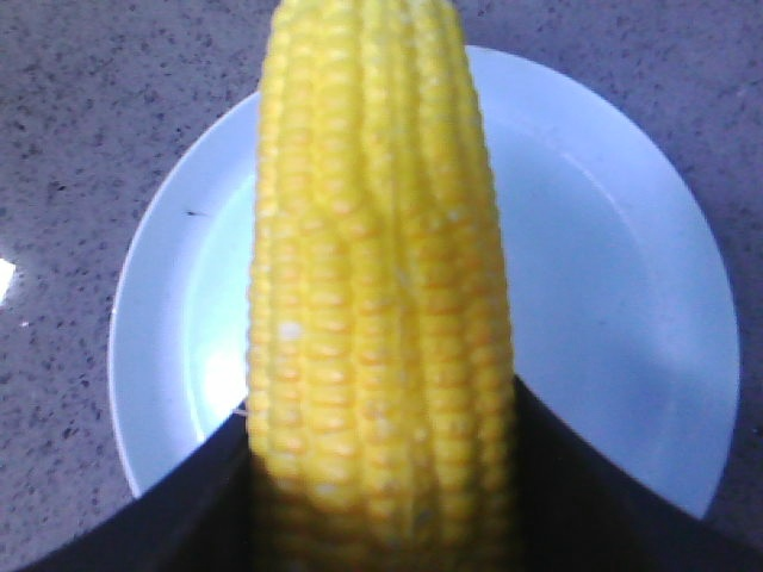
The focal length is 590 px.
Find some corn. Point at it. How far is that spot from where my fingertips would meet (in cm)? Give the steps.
Where the fingertips would meet: at (392, 433), depth ≈ 11.7 cm
Corn: at (382, 261), depth ≈ 8.4 cm
Forward = object depth - fingertip depth = 8.4 - 11.7 = -3.3 cm
Right of the fingertips ≈ -0.2 cm
Down from the fingertips ≈ -3.3 cm
Straight-line distance = sqrt(forward^2 + right^2 + down^2) = sqrt((-3.3)^2 + (-0.2)^2 + (-3.3)^2) = 4.7 cm
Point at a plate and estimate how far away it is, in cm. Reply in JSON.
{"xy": [609, 274], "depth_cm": 18.1}
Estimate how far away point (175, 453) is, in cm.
18.9
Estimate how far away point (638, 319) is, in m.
0.176
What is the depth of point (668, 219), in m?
0.170
